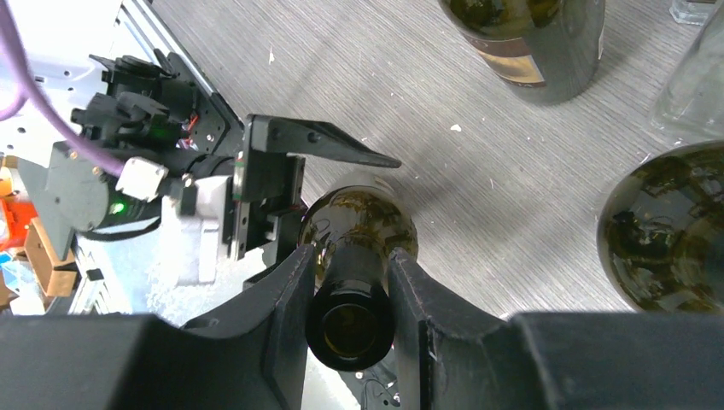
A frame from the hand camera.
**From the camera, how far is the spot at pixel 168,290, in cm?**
approx. 64.4 centimetres

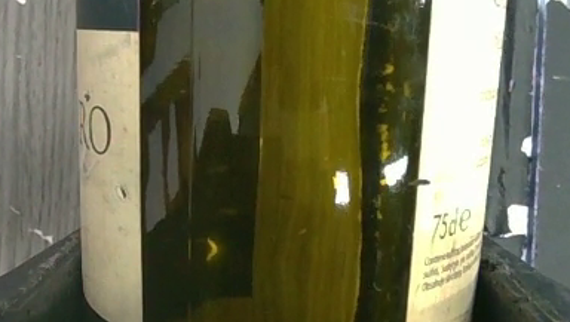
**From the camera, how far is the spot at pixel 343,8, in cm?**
approx. 8.1 centimetres

